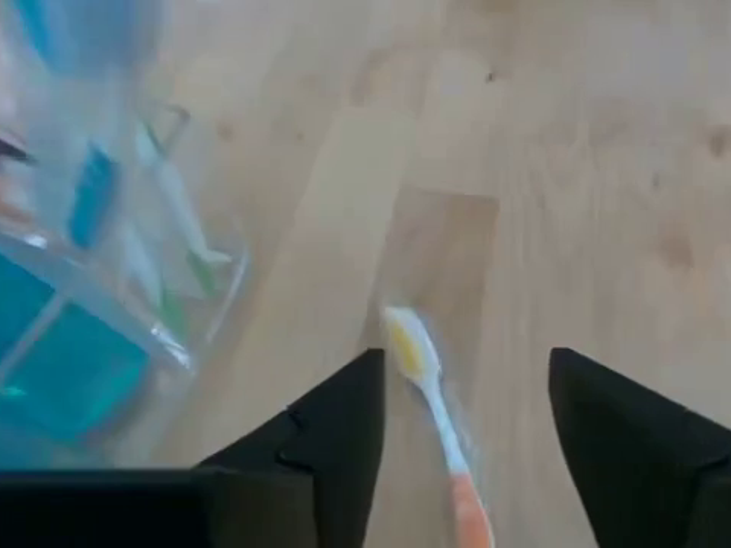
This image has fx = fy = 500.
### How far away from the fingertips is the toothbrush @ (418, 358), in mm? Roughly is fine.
88 mm

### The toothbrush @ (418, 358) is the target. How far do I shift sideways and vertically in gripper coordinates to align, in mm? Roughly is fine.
left 11 mm and down 41 mm

